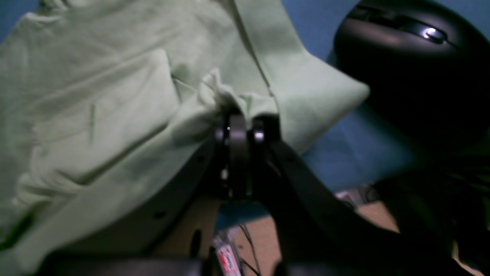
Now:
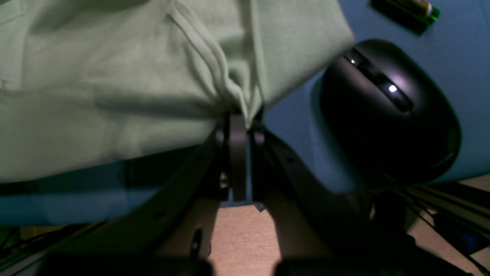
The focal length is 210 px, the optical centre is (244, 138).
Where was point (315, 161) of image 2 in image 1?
[353, 138]
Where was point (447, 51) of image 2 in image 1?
out of view
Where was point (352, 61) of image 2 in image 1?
[360, 17]
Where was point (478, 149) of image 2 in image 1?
out of view
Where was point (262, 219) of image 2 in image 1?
hidden
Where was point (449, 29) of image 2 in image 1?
out of view
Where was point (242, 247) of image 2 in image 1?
out of view
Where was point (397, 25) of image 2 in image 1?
out of view
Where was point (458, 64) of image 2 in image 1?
out of view
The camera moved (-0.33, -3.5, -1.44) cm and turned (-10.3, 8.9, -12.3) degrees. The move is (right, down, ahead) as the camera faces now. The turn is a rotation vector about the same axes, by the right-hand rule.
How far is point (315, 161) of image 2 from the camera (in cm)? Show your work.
In image 1: (353, 138)
Lens distortion: small
Corrected for the turn = (353, 138) rotated by (10.3, -8.9, 12.3) degrees = (317, 120)
Disparity in y = 120 − 161 = -41 px
Pixels from centre = 120 − 138 = -18 px
Depth = (focal length × move down − pixels from centre × move ahead) ÷ disparity = (210 × (-3.5) − (-18) × (-1.44)) ÷ (-41) = (-735 − 25.92) ÷ (-41) = -760.92 ÷ (-41) = 18.6 cm
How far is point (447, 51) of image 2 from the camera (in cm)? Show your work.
In image 1: out of view, so can't triangulate
Depth by eye ≈ 16.5 cm
